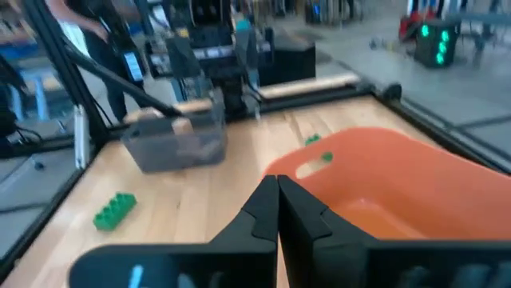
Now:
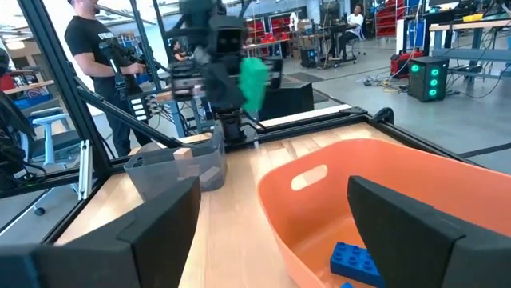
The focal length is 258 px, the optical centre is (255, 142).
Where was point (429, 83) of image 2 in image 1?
[438, 49]
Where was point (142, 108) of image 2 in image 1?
[136, 63]
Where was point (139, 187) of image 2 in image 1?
[138, 160]
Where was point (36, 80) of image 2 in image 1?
[20, 24]
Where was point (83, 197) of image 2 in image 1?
[81, 165]
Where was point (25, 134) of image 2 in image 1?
[15, 88]
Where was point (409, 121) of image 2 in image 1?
[411, 88]
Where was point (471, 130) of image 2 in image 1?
[473, 101]
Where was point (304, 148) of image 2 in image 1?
[308, 123]
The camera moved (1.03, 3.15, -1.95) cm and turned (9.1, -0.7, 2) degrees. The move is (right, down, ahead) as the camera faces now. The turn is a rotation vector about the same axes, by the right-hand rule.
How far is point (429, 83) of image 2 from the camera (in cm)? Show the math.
In image 1: (438, 49)
Lens distortion: small
Without the rotation = (438, 49) rotated by (-9.1, 0.7, -2) degrees = (432, 87)
Parallax in y = 87 - 83 = 4 px, too small to triangulate
Depth by eye ≈ 300.8 cm
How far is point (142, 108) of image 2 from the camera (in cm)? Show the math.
In image 1: (136, 63)
Lens distortion: small
Without the rotation = (136, 63) rotated by (-9.1, 0.7, -2) degrees = (142, 110)
Parallax in y = 110 - 108 = 2 px, too small to triangulate
Depth by eye ≈ 189.4 cm
